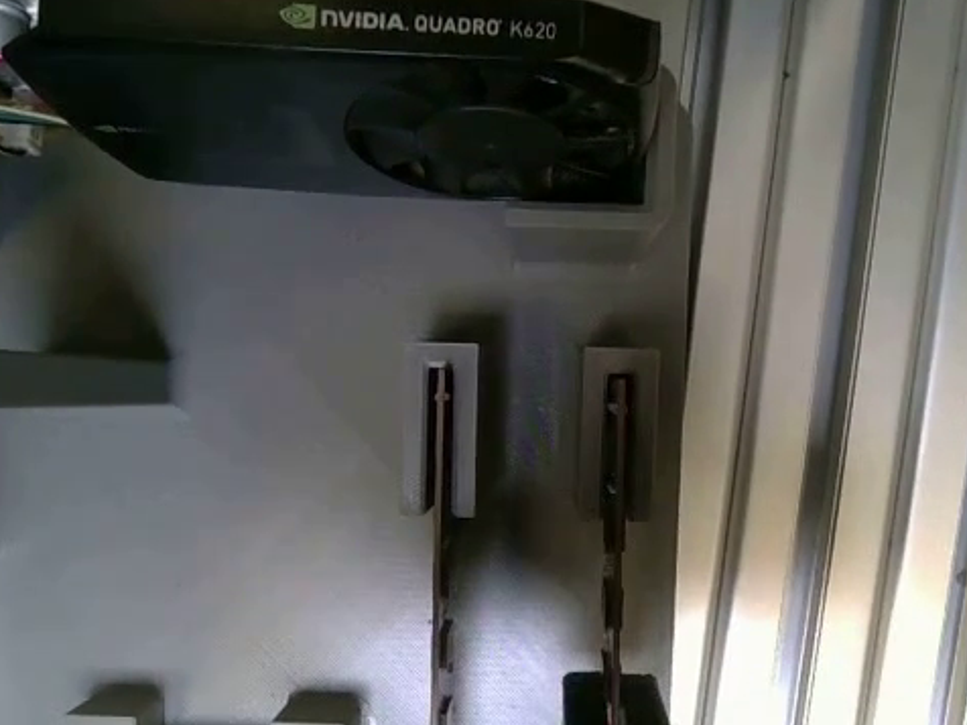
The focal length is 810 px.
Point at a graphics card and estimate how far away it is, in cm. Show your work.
Location: (244, 76)
Edges: (6, 55), (654, 109)
Size in pixels = √((654 − 6)² + (109 − 55)²) = 650 px
Real size ≈ 9.0 cm
Depth = focal length × real size / size in pixels = 810 × 9.0 / 650 = 11.2 cm
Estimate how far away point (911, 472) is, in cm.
18.9
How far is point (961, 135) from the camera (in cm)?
18.2
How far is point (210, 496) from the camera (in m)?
0.182
